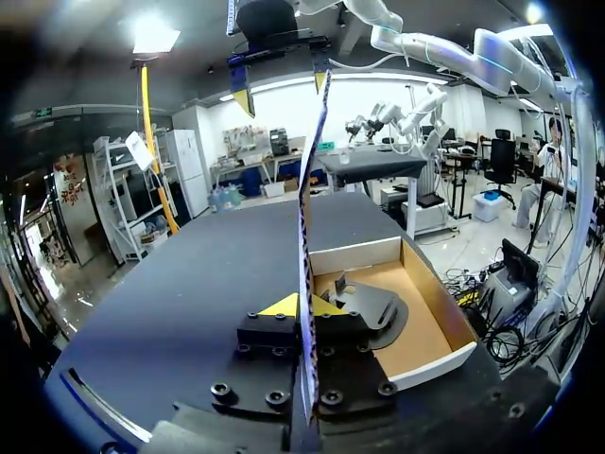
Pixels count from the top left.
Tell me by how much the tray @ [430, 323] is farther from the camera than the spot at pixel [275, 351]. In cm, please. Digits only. 9.0
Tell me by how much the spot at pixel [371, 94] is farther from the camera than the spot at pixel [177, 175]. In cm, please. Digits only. 66.4
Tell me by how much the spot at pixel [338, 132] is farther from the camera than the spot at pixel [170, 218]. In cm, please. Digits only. 344.9
